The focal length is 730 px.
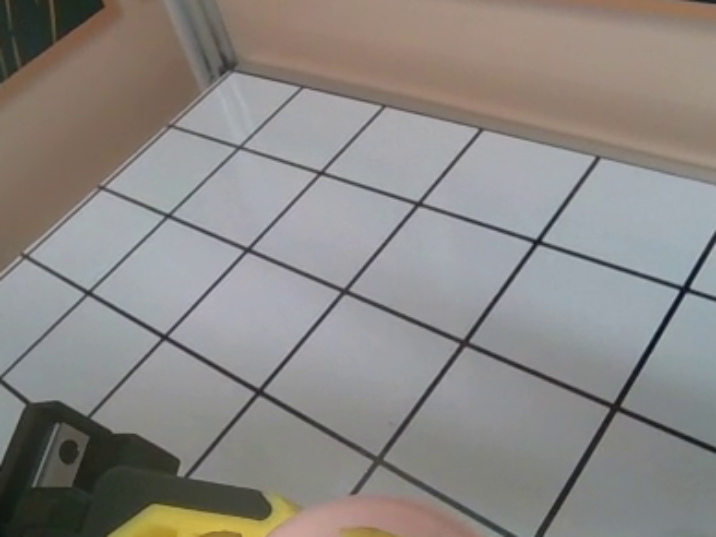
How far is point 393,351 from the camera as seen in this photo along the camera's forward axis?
0.495m

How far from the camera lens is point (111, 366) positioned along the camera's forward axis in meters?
0.534

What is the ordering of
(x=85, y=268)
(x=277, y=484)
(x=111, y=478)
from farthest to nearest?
(x=85, y=268), (x=277, y=484), (x=111, y=478)

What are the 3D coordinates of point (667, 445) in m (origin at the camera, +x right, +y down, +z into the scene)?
(0.169, 0.098, 0.417)

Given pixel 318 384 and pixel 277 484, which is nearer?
pixel 277 484

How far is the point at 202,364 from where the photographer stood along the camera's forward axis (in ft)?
1.702

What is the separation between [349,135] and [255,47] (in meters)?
0.209

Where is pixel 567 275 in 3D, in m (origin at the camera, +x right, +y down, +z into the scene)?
(0.140, 0.006, 0.510)

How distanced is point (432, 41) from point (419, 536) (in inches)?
23.20

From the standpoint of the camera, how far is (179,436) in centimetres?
47.9

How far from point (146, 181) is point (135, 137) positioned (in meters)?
0.088

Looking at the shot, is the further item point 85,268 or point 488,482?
point 85,268

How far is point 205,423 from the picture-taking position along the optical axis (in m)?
0.482

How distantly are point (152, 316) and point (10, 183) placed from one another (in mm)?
245

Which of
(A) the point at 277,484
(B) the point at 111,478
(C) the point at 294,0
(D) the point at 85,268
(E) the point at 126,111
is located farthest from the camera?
(E) the point at 126,111

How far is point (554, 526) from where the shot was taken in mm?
396

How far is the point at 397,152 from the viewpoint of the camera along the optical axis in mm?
636

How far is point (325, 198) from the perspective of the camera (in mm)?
614

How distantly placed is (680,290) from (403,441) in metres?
0.202

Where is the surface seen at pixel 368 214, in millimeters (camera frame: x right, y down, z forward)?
(7, -42, 591)

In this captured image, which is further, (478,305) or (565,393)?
(478,305)

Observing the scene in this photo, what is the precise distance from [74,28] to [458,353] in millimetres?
498

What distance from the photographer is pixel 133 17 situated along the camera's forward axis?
2.457 ft
